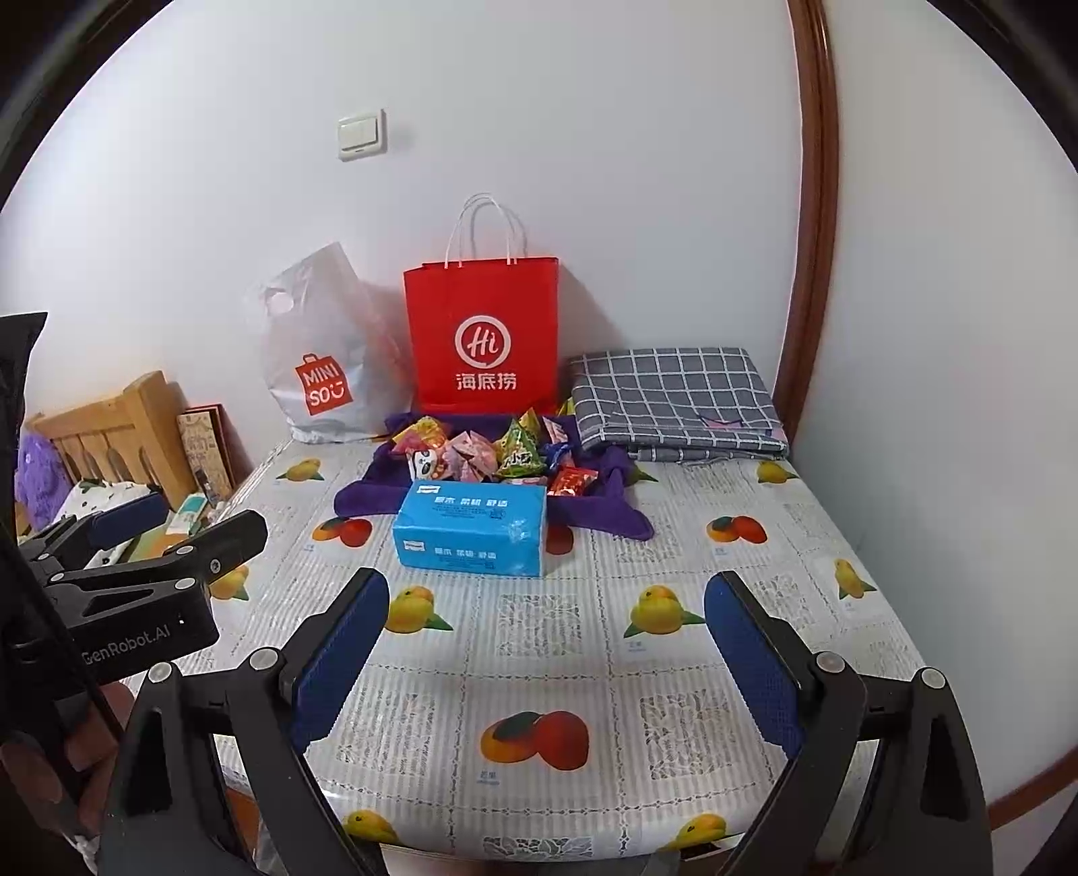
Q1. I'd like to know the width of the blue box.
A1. I'd say 3.7 inches.

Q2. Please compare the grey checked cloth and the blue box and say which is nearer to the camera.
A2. The blue box sits closer.

